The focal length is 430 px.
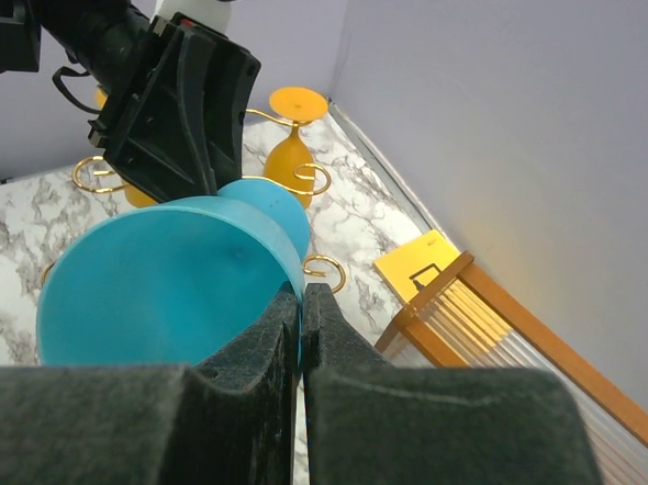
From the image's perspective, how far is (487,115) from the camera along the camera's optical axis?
0.643 metres

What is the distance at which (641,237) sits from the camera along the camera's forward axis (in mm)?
507

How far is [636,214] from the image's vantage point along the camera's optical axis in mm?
504

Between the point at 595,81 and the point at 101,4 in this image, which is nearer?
the point at 101,4

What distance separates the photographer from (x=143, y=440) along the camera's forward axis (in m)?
0.031

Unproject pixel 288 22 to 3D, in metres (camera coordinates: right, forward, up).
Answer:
(-0.067, 0.796, 0.410)

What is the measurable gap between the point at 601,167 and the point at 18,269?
2.662 feet

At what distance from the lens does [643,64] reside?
44.8cm

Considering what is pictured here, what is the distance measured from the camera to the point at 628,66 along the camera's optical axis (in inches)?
18.11

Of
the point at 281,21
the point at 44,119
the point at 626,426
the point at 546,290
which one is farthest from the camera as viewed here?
the point at 281,21

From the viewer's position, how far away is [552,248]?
621mm

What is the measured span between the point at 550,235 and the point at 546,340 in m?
0.297

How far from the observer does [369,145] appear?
36.03 inches

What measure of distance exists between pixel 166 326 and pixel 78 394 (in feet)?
0.490

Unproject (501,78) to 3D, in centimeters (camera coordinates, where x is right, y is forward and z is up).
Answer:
(24.8, 59.8, 23.0)

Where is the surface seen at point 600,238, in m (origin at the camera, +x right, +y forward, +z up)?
(0.357, 0.553, 0.005)

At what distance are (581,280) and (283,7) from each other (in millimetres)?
663

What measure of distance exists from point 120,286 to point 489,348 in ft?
1.035

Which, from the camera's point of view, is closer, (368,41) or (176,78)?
(176,78)

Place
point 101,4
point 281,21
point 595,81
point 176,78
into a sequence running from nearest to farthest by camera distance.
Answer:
1. point 176,78
2. point 101,4
3. point 595,81
4. point 281,21

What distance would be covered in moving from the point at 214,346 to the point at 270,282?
0.117ft

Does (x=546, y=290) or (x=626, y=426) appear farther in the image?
(x=546, y=290)

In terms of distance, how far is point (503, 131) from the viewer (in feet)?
2.055
